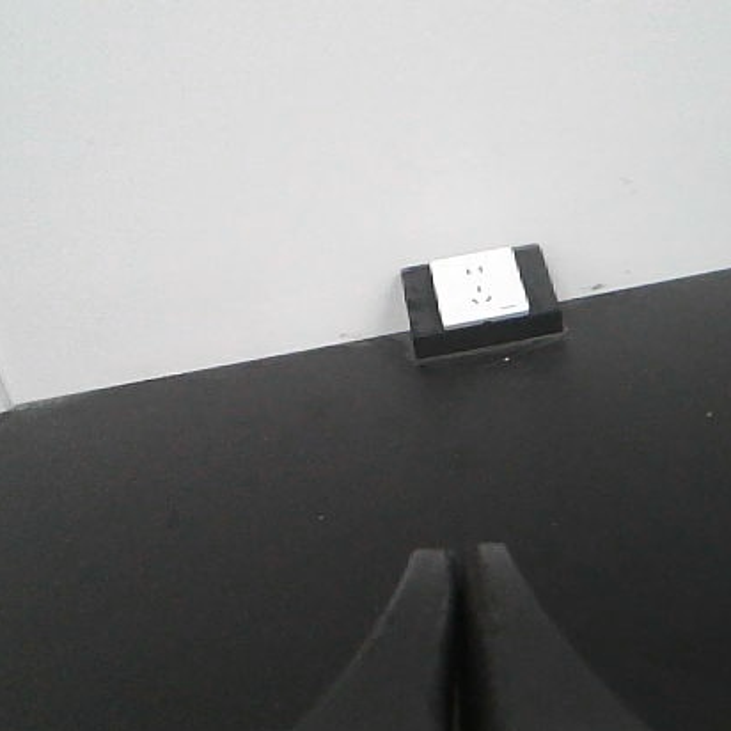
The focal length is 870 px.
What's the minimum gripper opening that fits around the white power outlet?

0.084 meters.

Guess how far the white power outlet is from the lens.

0.862 meters.

